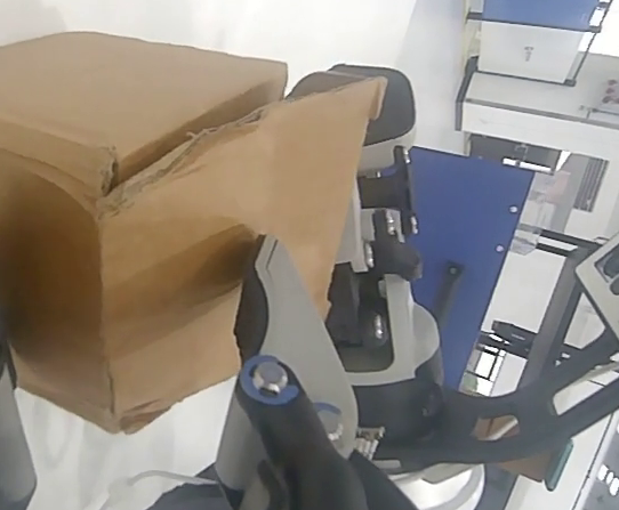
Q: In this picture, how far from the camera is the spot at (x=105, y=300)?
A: 4.1 inches
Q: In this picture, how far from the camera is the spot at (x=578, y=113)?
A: 254.2 inches
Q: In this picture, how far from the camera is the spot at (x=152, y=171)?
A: 4.0 inches
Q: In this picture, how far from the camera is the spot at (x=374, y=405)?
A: 9.0 inches
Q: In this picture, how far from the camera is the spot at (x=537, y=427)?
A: 9.2 inches
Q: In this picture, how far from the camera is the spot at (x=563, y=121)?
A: 252.5 inches
